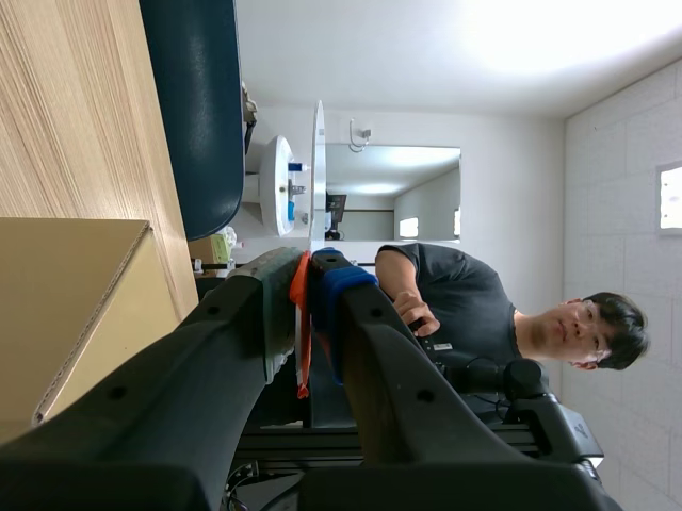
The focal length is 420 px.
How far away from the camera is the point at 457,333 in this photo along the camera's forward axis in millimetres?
1098

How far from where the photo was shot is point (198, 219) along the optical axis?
0.577 metres

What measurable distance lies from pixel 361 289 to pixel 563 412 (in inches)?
37.98

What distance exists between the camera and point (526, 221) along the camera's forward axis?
2.700 meters

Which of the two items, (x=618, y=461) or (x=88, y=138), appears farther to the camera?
(x=618, y=461)

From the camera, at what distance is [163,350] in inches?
2.82

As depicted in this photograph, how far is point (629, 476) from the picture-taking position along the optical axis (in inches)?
86.16

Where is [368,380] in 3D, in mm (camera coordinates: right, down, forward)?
(4, 24, 78)

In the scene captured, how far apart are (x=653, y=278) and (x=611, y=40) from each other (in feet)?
3.740

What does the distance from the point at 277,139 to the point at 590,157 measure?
1.843 meters

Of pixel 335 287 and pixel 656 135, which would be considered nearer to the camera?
pixel 335 287

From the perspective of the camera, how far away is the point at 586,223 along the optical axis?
2.507m

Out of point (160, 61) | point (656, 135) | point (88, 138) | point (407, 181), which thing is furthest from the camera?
point (407, 181)

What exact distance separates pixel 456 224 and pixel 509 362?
1770mm

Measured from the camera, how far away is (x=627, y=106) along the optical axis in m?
2.192

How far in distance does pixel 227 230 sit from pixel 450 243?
143.2cm

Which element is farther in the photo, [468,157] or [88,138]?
[468,157]

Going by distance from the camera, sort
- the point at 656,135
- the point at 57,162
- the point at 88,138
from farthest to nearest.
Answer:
the point at 656,135 > the point at 88,138 > the point at 57,162

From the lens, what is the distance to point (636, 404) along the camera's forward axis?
7.018ft

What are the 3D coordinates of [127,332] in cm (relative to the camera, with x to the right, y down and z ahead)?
(-8.5, 3.1, 16.0)

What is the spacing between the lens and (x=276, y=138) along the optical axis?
7.371ft

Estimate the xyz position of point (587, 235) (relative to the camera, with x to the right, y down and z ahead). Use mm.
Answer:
(1450, -103, 2496)

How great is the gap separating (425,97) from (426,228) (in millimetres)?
985
